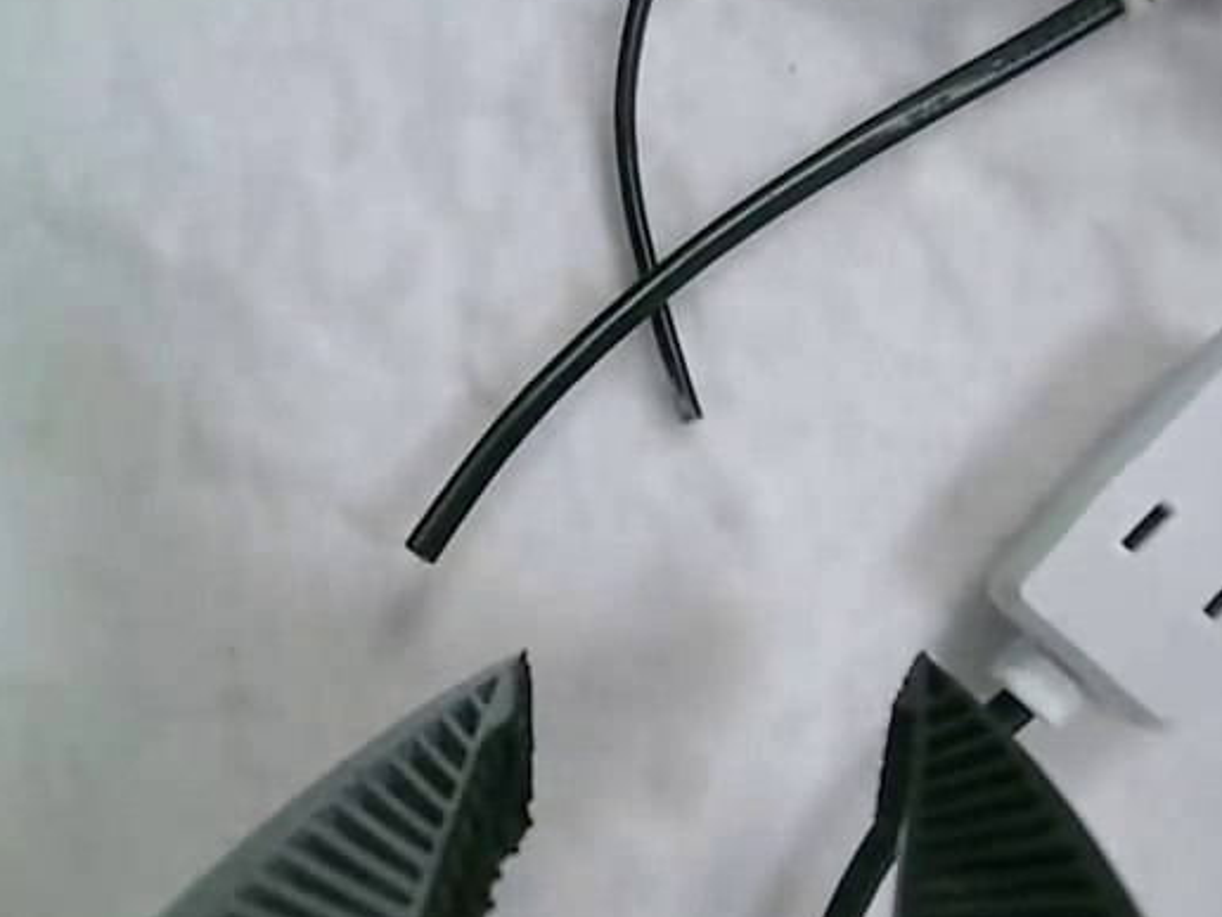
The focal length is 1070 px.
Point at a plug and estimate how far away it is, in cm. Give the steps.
Location: (1187, 560)
Edges: (1171, 377), (1171, 716)
Size in the image = 716 - 377 = 339 px
Physical size ~ 4.5 cm
Distance from the camera = focal length * physical size / size in the image = 1070 * 4.5 / 339 = 14.2 cm
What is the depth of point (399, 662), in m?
0.168
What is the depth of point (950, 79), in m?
0.154
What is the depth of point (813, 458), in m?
0.157
